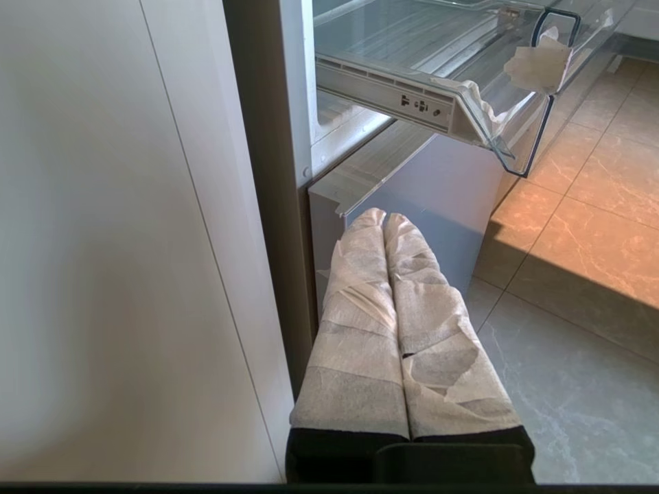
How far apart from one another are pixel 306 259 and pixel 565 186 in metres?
1.406

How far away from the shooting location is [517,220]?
148.7 cm

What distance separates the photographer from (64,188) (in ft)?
0.898

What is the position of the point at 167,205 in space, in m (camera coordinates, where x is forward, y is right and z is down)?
(0.344, -0.124, -0.031)

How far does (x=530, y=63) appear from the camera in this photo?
31.8 cm

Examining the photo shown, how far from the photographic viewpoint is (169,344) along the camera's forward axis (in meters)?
0.415

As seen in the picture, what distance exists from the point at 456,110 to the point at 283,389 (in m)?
0.478

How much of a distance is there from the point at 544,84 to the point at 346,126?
0.212 metres

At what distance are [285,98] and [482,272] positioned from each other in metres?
1.101

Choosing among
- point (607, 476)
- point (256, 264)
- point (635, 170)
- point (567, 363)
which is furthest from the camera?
point (635, 170)

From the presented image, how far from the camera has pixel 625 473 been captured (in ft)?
3.100

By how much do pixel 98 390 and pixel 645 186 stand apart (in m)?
1.833

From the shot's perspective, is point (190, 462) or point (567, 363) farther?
point (567, 363)

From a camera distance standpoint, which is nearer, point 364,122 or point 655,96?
point 364,122

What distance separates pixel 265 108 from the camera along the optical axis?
39.6 centimetres

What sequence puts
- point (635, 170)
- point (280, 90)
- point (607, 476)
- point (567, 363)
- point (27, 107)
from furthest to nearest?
point (635, 170)
point (567, 363)
point (607, 476)
point (280, 90)
point (27, 107)

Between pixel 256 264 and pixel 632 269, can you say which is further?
pixel 632 269

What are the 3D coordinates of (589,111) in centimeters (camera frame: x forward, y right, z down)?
(191.7, 112.2, -58.8)

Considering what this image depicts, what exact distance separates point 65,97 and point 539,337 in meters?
1.221

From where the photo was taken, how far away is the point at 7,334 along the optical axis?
0.928 ft

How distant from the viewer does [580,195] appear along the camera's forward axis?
1563mm

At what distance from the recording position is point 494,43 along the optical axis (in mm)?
645

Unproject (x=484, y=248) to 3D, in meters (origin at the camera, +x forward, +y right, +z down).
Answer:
(1.405, 0.486, 0.005)
